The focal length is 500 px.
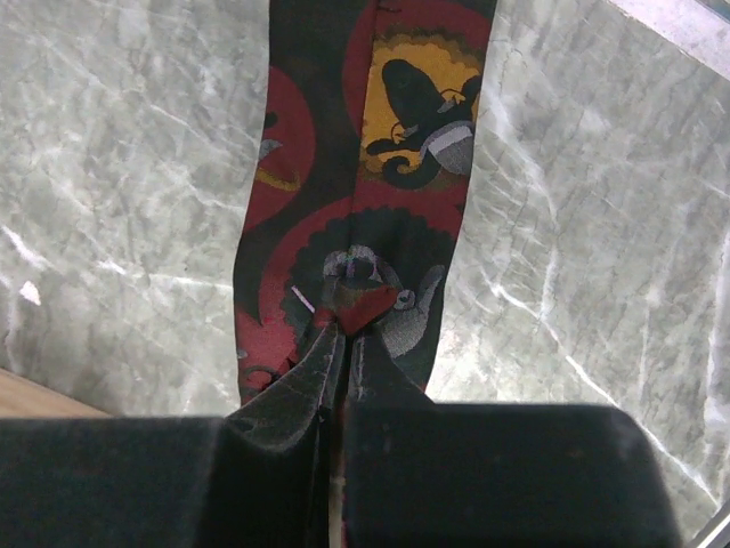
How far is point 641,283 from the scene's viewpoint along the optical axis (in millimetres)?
195

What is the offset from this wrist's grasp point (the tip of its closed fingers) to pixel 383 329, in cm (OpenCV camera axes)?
(0.9, 0.0, 0.9)

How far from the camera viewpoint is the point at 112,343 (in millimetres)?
205

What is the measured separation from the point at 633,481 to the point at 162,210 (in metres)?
0.186

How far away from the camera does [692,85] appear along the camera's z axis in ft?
0.564

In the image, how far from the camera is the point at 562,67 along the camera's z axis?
0.560 ft

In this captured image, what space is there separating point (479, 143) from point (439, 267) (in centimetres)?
5.1

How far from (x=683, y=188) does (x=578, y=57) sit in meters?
0.065

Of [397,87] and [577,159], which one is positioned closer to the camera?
[397,87]

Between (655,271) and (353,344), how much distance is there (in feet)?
0.453

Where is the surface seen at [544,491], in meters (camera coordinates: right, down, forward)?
(0.011, 0.013, 0.030)

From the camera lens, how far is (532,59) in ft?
0.559

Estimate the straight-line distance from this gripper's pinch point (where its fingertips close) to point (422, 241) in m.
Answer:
0.038

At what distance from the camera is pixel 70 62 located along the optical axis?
0.172m

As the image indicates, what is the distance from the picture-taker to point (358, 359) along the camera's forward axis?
0.109 m

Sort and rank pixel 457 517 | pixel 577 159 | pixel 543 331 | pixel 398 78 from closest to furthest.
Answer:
pixel 457 517 → pixel 398 78 → pixel 577 159 → pixel 543 331

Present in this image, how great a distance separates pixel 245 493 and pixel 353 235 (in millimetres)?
123

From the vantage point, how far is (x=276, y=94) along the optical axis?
16.4 cm

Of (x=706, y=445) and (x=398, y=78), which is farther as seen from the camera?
(x=706, y=445)

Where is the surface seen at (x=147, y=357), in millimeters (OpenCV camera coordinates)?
(-90, 35, 207)

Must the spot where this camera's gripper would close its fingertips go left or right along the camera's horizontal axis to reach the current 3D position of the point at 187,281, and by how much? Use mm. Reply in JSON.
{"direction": "left", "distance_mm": 67}

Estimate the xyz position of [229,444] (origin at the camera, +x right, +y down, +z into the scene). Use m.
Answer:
(-0.010, 0.012, 0.036)

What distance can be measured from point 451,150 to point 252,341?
92 mm

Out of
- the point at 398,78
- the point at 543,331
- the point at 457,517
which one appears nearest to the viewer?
the point at 457,517

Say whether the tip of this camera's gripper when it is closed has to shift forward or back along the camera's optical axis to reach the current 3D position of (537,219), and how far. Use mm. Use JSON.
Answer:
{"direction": "forward", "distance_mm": 38}

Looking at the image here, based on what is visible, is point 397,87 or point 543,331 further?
point 543,331

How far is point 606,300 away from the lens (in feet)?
0.647
